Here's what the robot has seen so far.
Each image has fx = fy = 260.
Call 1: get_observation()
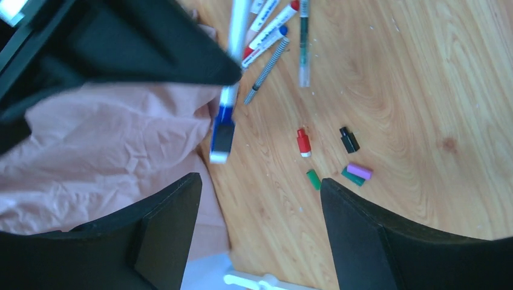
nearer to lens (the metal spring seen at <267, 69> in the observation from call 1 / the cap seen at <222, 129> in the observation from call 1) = cap
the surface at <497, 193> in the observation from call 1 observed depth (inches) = 9.8
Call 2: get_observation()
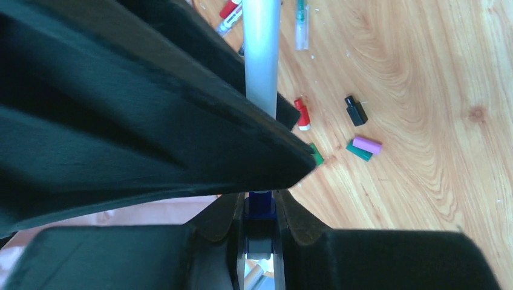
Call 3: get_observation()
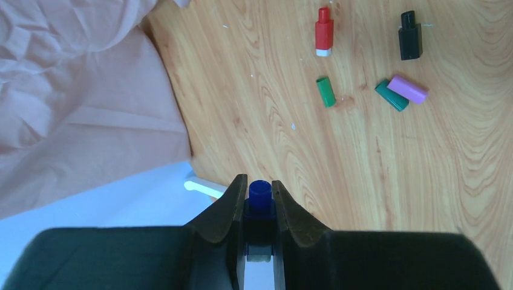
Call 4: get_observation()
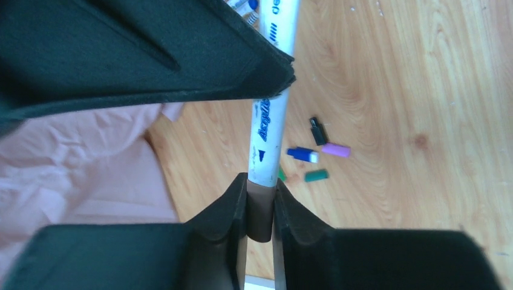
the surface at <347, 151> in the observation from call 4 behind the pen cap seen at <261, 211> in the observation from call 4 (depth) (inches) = 7.2
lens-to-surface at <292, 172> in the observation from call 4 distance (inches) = 14.2
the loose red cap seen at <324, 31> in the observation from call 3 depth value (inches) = 8.9
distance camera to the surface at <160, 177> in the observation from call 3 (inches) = 23.9
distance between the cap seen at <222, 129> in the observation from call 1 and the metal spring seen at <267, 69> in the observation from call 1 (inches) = 9.0
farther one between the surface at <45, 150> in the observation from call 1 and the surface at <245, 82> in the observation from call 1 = surface at <245, 82> in the observation from call 1
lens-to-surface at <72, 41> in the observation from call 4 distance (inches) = 2.6
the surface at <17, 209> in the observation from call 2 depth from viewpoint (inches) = 2.7
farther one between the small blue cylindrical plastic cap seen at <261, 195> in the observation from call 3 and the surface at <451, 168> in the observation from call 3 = surface at <451, 168> in the observation from call 3
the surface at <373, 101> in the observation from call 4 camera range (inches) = 10.4
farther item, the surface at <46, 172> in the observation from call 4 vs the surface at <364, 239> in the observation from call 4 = surface at <46, 172> in the observation from call 4
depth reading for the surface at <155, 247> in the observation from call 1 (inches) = 3.4
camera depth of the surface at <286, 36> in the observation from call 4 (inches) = 3.4
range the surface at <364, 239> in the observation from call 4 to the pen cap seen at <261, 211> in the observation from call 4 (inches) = 3.3
